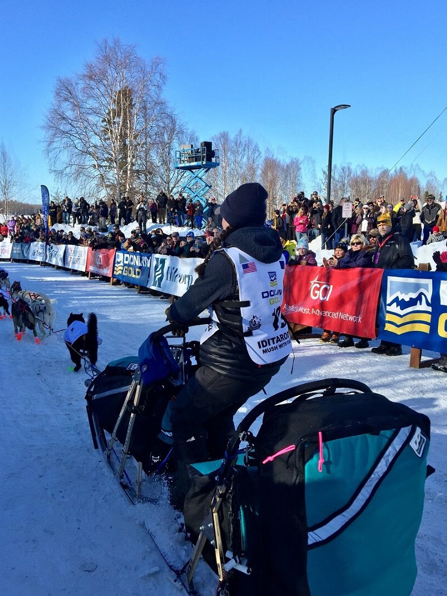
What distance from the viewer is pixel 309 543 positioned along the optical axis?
1.48 m

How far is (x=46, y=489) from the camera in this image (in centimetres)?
298

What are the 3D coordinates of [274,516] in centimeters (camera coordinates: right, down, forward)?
(18, 76, 156)

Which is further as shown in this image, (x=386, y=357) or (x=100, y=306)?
(x=100, y=306)

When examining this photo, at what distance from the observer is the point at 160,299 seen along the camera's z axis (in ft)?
39.7

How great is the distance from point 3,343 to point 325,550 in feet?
22.0

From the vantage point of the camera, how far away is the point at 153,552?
2379mm

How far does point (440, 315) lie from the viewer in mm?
5793

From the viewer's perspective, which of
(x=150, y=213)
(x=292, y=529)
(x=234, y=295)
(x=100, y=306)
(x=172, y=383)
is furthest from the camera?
(x=150, y=213)

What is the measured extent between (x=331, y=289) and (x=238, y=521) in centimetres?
594

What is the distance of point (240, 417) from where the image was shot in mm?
4188

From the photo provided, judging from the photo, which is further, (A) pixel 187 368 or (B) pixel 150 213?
(B) pixel 150 213

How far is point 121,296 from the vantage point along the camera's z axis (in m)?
12.6

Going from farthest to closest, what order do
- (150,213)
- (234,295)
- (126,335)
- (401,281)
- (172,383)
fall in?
1. (150,213)
2. (126,335)
3. (401,281)
4. (172,383)
5. (234,295)

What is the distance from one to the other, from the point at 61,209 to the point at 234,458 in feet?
110

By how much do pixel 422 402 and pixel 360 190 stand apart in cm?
6077

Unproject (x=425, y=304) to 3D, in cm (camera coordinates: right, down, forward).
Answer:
(266, 8, 596)

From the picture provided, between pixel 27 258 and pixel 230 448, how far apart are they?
26.4 meters

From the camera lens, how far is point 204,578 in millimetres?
2220

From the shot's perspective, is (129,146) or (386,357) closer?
(386,357)

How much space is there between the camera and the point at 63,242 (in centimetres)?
2292

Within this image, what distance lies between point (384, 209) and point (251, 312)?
15249 mm

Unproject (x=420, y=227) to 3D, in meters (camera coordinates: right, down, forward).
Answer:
(7.07, -2.52, 16.19)
